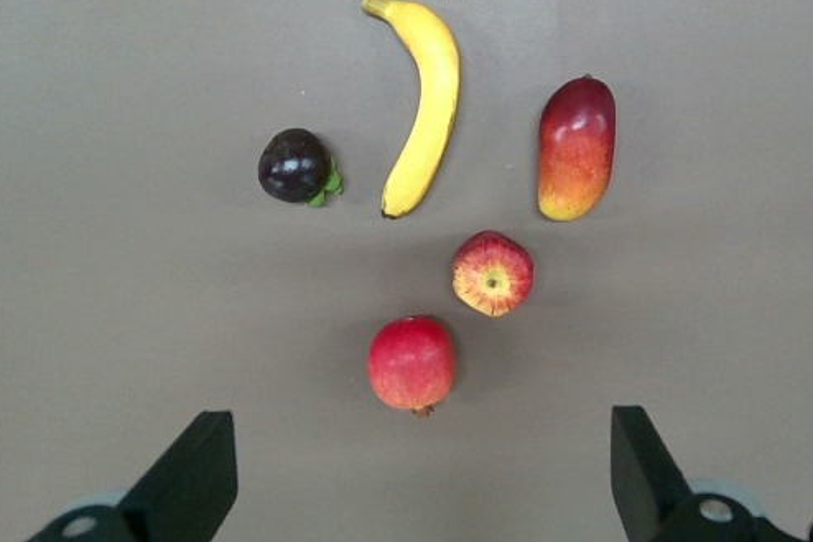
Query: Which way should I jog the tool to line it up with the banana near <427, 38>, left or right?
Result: left
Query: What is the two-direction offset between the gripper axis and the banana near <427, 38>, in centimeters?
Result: left: 2.3 centimeters, up: 14.7 centimeters
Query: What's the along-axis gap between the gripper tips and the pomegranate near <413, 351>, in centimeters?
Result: 36.6 centimeters
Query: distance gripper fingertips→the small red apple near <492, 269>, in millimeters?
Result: 361 millimeters
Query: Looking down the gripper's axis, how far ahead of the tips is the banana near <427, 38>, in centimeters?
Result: 37.1 centimeters
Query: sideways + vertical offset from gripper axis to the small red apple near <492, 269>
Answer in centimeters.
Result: right: 3.0 centimeters, down: 4.1 centimeters
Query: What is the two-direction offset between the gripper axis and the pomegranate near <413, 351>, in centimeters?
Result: left: 3.6 centimeters, down: 11.4 centimeters
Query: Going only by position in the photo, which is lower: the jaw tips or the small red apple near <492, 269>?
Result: the jaw tips
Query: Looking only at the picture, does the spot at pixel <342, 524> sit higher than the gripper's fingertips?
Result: no
